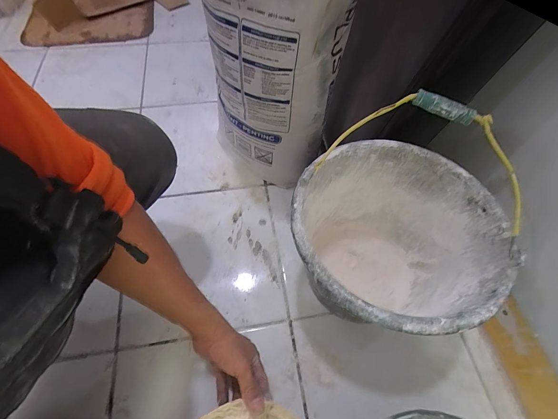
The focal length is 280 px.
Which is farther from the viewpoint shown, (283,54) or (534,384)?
(534,384)

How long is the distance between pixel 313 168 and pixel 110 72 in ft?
2.590

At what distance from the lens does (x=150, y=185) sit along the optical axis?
1.210 feet

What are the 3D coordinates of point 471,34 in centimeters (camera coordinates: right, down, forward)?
(22.2, -20.1, 32.3)

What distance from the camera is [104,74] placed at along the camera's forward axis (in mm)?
828

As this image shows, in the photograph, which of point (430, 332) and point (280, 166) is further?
point (280, 166)

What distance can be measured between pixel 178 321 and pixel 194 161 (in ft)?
1.467

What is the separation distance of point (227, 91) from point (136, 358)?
0.481 m

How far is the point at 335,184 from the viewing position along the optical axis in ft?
1.554

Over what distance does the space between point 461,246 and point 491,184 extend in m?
0.121

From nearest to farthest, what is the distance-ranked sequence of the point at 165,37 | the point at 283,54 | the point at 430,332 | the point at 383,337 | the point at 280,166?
1. the point at 430,332
2. the point at 283,54
3. the point at 383,337
4. the point at 280,166
5. the point at 165,37

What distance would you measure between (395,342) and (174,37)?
44.41 inches

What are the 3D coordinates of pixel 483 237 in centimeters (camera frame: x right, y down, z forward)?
(28.1, 3.8, 38.4)

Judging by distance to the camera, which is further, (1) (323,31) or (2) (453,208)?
(2) (453,208)

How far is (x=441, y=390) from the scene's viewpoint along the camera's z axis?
457 millimetres

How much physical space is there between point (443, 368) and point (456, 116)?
1.332 ft

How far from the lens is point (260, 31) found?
37.1 cm

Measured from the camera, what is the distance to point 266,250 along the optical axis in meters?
0.573

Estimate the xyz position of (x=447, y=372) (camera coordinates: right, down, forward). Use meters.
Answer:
(0.282, 0.274, 0.470)

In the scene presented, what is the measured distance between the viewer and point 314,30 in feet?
1.264

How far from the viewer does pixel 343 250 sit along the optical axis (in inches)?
22.25

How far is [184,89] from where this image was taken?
0.810 metres

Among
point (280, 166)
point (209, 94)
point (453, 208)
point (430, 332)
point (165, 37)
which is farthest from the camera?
point (165, 37)
